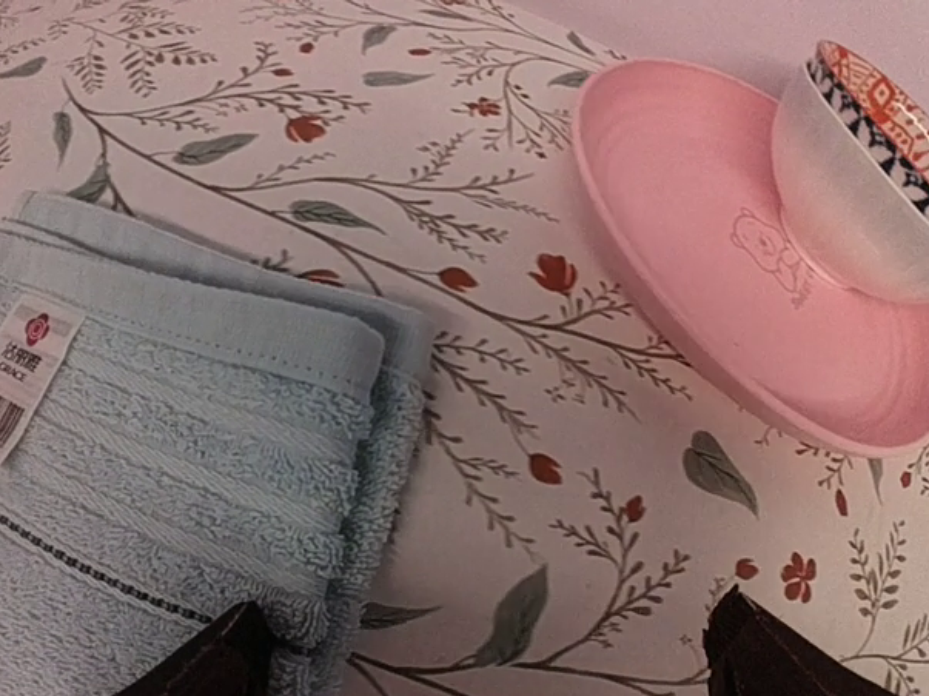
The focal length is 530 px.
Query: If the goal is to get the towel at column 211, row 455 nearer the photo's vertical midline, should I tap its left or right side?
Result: left
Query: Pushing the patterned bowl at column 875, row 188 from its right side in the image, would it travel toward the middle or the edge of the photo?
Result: the middle
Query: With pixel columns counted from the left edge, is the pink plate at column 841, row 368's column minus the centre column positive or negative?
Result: positive
